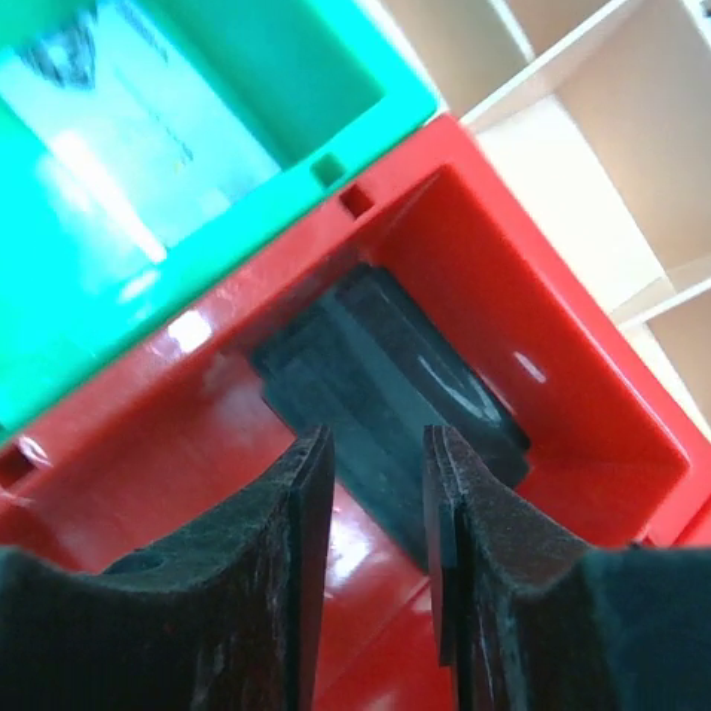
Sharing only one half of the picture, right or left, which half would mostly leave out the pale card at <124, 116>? Right
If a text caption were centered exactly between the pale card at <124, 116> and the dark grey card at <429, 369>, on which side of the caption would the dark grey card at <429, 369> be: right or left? Right
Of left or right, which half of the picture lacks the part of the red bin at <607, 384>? Left
